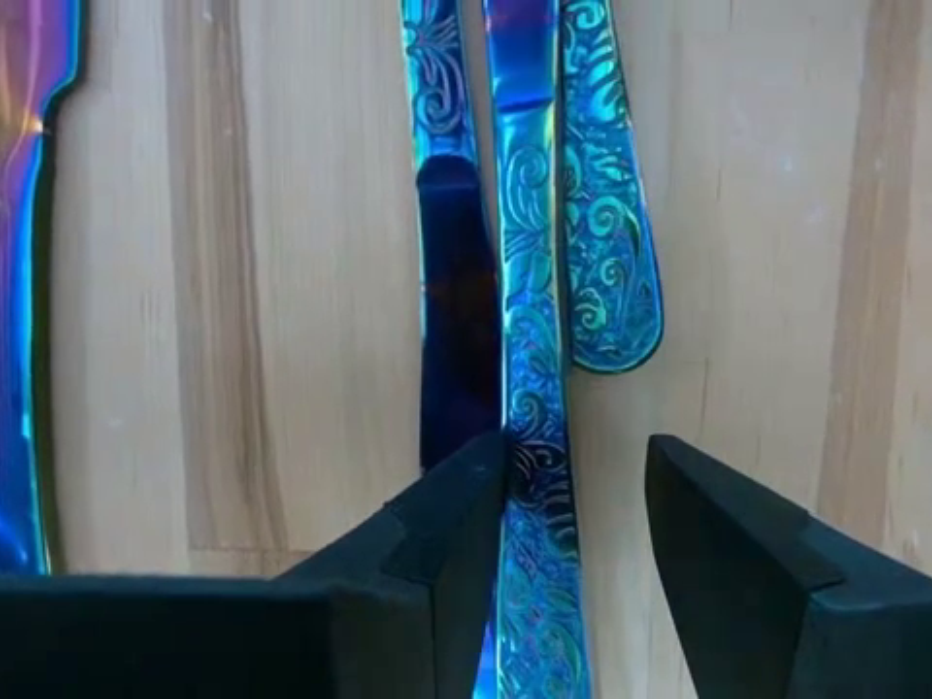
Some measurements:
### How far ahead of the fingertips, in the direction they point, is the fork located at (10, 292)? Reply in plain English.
It's 0.007 metres.

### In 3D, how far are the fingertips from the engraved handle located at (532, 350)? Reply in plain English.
I estimate 0.022 metres.

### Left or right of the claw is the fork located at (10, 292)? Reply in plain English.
Left, judging by the image.

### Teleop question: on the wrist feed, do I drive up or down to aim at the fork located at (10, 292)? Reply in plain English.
Head up to aim at the fork located at (10, 292).

